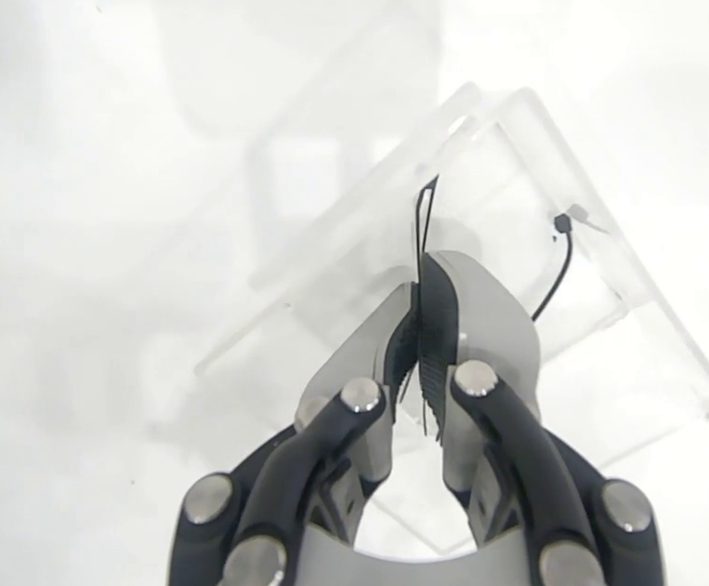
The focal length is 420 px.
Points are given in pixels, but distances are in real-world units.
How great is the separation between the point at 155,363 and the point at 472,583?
12.7 cm

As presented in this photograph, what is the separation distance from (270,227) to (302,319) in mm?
32

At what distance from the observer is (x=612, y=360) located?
0.134 meters

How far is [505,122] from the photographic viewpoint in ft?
0.345

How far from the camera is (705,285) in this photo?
0.386ft

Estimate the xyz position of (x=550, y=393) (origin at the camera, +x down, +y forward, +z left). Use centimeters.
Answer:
(3.7, 14.3, -7.2)

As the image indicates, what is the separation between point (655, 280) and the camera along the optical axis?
119 mm

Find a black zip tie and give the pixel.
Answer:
(425, 219)

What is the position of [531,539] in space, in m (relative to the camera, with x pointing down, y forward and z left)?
(0.036, 0.059, -0.026)

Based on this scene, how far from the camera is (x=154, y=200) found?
0.126 m

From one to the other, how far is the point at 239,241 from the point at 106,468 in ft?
0.368

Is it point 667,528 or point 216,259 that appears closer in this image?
point 216,259

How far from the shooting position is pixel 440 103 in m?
0.105

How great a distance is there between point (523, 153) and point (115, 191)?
0.114m

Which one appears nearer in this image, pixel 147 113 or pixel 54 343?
pixel 147 113

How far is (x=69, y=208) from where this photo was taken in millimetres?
130

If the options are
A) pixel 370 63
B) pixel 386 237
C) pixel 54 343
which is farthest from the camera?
pixel 54 343

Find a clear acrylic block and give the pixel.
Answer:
(623, 339)

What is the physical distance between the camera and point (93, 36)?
4.28 inches
